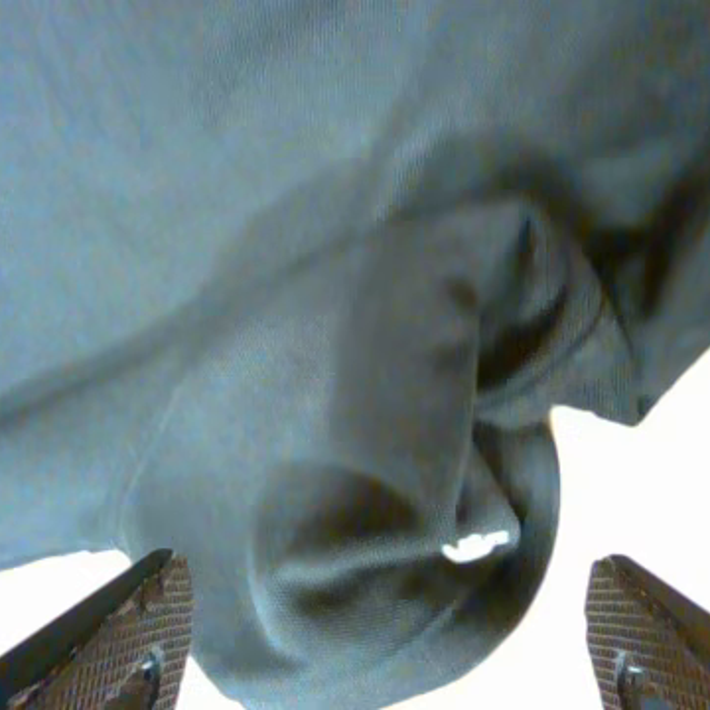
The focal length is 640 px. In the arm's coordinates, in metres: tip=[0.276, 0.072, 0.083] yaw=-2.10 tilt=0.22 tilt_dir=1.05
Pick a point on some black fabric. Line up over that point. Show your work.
Black fabric: at (215, 255)
Going straight down, the gripper lands at: (458, 354)
Gap right in the image ≈ -0.073 m
Gap up in the image ≈ 0.020 m
Image right, in the arm's axes = (cos(yaw), sin(yaw)) = (cos(-2.10), sin(-2.10)) = (-0.505, -0.863)
Image up, in the arm's axes = (-sin(yaw), cos(yaw)) = (0.863, -0.505)
Move = gap right × image right + gap up × image up = -0.073 × (-0.505, -0.863) + 0.020 × (0.863, -0.505) = (0.054, 0.053) m
New position = tip + move = (0.276, 0.072) + (0.054, 0.053) = (0.330, 0.125) m
Length of the move = √(0.054² + 0.053²) = 0.076 m
Lined up before moving (within 0.02 m)? 0.076 ≥ 0.02, so no
